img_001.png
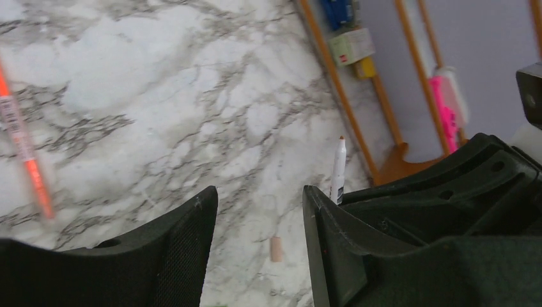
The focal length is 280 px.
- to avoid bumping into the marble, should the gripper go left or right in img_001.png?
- Right.
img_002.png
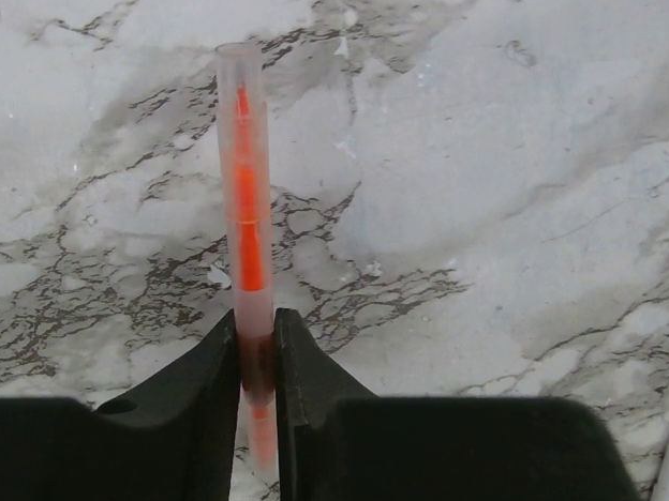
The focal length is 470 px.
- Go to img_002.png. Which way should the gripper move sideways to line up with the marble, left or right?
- Right.
